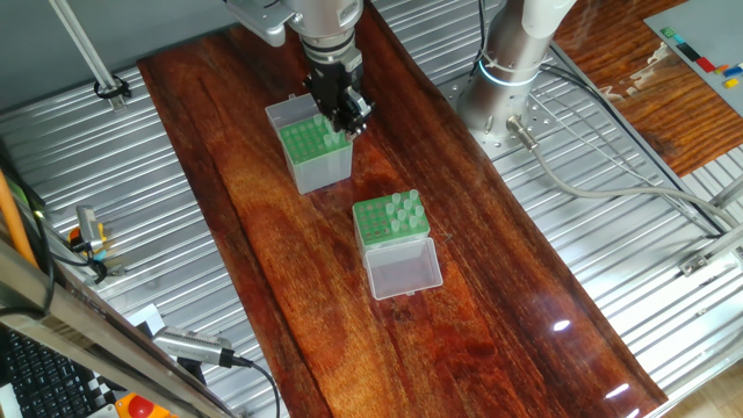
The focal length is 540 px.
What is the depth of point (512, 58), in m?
1.02
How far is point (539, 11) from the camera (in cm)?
89.7
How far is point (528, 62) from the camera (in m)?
1.02
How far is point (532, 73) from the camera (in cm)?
106.7
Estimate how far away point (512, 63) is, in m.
1.03
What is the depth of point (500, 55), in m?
1.02
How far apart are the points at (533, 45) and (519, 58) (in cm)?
3.6
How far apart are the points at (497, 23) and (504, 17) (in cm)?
2.6
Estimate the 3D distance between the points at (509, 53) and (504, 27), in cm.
5.4
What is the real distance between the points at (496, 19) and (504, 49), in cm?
5.7
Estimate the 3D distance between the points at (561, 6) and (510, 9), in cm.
8.6
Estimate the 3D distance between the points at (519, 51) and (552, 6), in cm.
11.4
